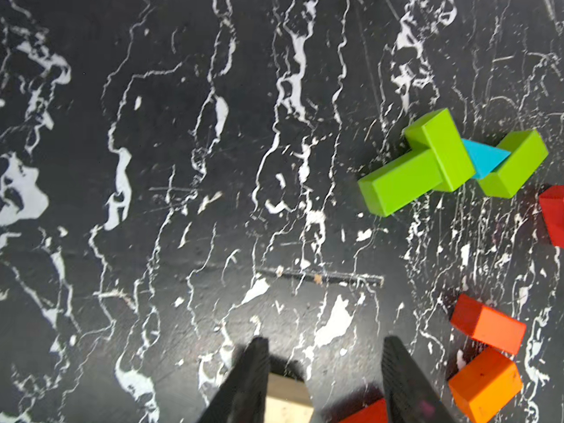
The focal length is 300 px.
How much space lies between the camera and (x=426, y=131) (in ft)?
0.713

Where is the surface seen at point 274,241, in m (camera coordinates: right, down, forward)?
(-0.004, 0.021, 0.239)

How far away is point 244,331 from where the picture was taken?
0.797 ft

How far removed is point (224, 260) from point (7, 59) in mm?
176

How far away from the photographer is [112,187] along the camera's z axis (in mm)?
219

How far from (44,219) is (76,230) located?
0.058ft

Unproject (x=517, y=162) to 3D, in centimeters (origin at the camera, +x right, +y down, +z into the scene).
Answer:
(21.0, -4.0, 23.2)

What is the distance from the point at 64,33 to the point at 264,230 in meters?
0.175

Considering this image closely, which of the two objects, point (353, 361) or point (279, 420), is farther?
point (353, 361)

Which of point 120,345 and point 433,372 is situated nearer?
point 120,345

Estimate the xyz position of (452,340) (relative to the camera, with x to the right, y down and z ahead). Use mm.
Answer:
(167, 118, 276)

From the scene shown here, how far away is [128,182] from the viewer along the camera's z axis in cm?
22.0

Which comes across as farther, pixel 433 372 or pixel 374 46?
pixel 433 372

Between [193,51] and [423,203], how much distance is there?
0.220 metres

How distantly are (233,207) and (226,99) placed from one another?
74 millimetres

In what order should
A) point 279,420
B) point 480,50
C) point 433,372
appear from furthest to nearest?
point 433,372 → point 480,50 → point 279,420

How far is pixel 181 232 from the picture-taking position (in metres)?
0.228

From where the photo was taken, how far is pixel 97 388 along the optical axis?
23.2cm

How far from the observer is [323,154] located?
237 millimetres

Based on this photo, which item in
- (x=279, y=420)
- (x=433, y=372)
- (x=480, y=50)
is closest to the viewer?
(x=279, y=420)

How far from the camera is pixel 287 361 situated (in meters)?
0.251

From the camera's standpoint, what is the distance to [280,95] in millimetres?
227

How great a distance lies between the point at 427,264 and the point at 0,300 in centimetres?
31.0
